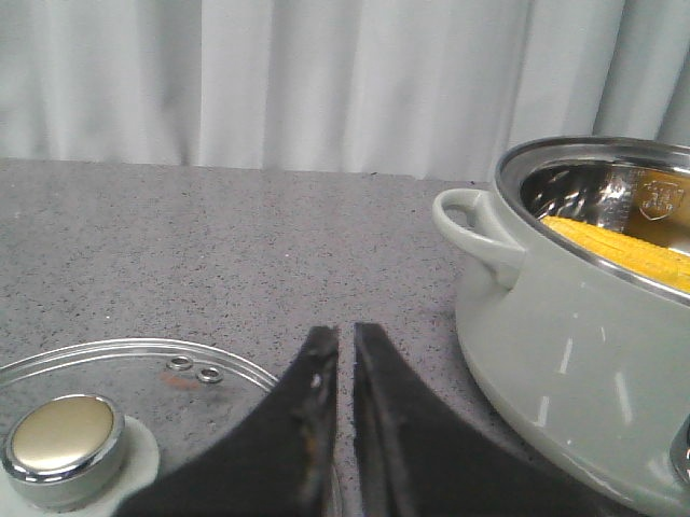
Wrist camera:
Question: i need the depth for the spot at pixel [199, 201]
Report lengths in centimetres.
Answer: 56.9 centimetres

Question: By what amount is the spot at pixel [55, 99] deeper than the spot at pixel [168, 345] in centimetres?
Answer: 23.9 centimetres

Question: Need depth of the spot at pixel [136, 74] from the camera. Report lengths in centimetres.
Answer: 59.8 centimetres

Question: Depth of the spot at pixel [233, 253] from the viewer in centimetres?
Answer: 48.3 centimetres

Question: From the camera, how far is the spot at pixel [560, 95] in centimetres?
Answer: 63.2 centimetres

